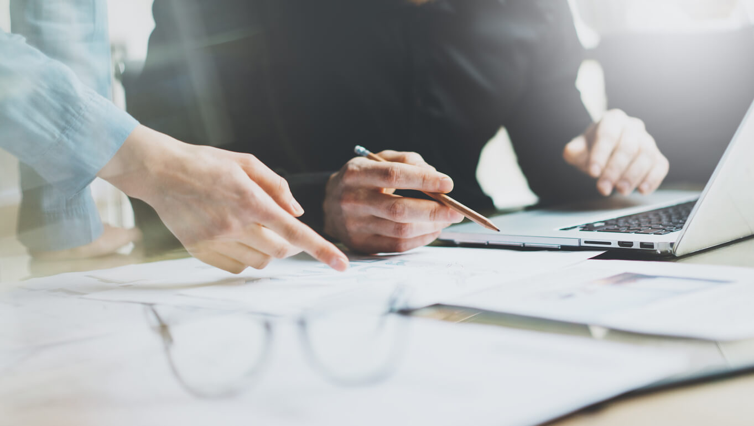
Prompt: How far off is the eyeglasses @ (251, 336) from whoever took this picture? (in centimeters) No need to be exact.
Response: 33 cm

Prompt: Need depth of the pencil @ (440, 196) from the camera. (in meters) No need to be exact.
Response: 0.56 m

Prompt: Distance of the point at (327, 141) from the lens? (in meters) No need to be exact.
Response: 0.81 m

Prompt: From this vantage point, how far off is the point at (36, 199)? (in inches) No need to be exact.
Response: 16 in

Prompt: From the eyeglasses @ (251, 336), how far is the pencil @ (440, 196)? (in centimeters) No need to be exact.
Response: 27 cm

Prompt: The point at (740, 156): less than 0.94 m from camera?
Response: yes

